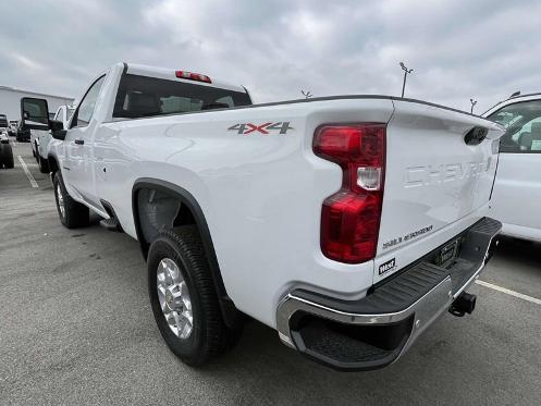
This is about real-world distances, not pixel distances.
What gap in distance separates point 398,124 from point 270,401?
1.69 m

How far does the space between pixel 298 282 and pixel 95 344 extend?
6.21 feet

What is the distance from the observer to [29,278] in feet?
12.1

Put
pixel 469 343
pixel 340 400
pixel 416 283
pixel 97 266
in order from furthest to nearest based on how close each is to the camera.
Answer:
pixel 97 266
pixel 469 343
pixel 340 400
pixel 416 283

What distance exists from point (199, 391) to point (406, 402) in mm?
1236

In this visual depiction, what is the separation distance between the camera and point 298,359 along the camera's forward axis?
2.36 metres

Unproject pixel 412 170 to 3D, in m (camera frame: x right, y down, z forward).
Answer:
(0.63, -0.15, 1.48)

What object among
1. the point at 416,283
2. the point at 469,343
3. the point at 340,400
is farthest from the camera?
the point at 469,343

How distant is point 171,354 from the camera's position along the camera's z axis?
2.43 m

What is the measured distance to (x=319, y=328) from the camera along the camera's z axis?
1.54m

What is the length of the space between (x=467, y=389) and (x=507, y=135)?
3.35m

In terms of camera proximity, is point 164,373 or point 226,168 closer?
point 226,168

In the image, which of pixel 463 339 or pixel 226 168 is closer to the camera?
pixel 226 168

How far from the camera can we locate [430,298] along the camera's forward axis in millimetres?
1474

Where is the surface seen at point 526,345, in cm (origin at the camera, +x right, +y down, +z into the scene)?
(200, 111, 252)

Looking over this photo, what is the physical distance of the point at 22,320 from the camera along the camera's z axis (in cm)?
289

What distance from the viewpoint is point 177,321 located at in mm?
2327

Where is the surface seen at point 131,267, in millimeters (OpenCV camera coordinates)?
(-1540, 718, 3954)

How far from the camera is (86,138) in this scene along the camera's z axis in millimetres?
3642

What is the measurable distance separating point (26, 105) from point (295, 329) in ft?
42.0

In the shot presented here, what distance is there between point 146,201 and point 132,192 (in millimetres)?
171

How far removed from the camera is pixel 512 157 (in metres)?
3.97

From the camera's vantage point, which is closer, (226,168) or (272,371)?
(226,168)
